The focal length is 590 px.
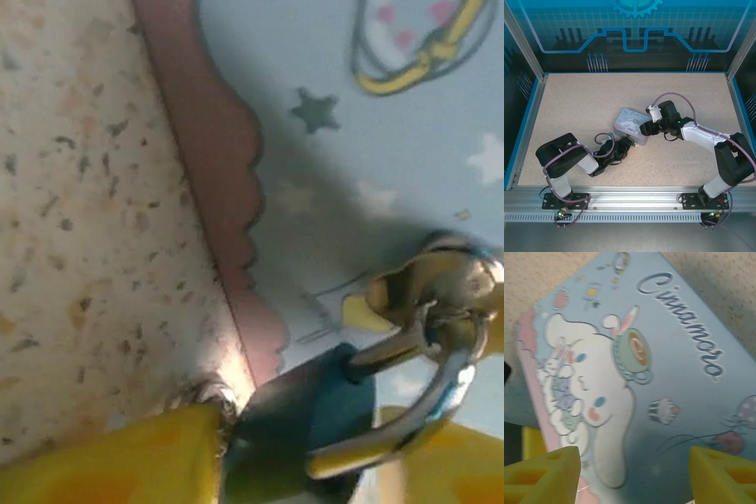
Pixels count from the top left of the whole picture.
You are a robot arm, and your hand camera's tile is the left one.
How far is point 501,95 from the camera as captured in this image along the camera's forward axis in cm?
6.8

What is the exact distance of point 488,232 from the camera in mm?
79

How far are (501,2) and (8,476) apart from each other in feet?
0.26

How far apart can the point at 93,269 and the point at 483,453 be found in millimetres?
55

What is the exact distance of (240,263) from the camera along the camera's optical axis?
0.340 feet

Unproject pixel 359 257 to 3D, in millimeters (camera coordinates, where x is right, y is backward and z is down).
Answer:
(17, -92, 1)

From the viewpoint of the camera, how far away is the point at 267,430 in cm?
9.0

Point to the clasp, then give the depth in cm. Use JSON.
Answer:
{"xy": [437, 289], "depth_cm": 8.2}

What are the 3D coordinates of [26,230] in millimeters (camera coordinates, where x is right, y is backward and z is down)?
(-25, -68, -2)

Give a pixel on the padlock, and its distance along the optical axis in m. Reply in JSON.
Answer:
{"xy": [283, 449], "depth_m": 0.085}

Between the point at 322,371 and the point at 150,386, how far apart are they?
2.9cm

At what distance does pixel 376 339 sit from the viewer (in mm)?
103

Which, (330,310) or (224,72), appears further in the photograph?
(330,310)

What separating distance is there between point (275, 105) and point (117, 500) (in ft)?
0.17

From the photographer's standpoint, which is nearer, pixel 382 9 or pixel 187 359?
pixel 382 9

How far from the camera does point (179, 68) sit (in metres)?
0.08

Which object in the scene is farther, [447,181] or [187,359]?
[187,359]

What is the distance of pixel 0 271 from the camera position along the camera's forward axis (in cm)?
6.6

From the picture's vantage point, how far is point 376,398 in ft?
0.30
